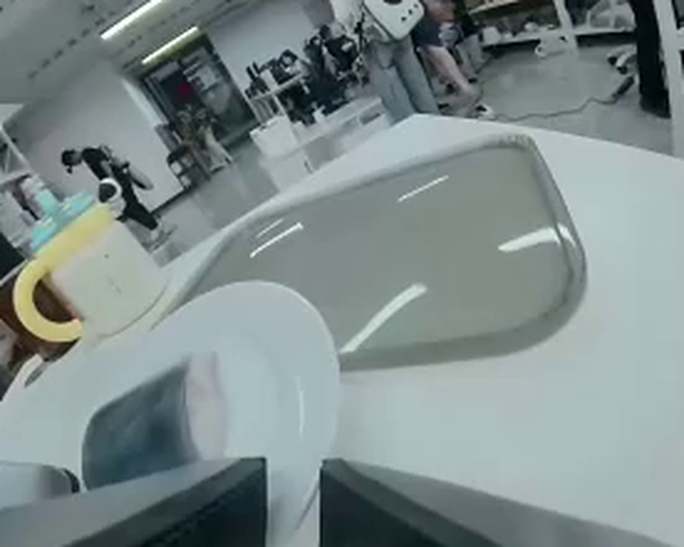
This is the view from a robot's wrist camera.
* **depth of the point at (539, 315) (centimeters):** 17
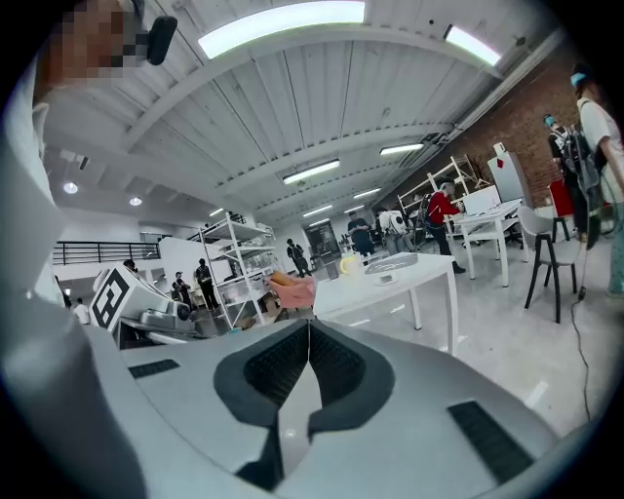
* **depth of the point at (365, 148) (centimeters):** 294
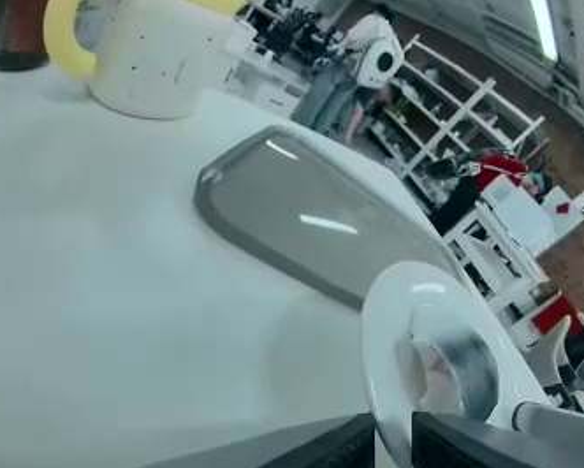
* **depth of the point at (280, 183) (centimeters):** 28
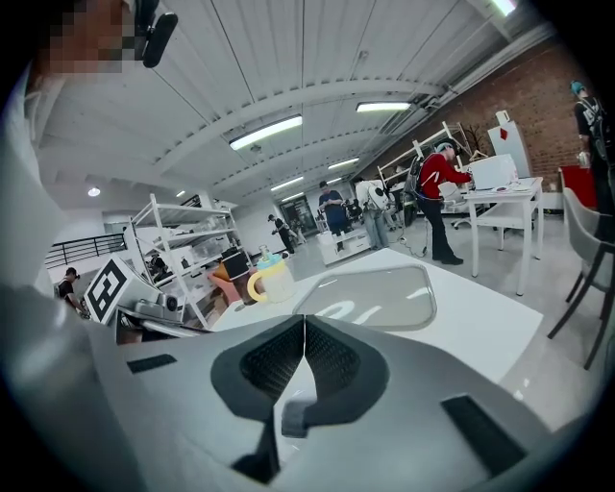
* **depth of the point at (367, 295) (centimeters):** 36
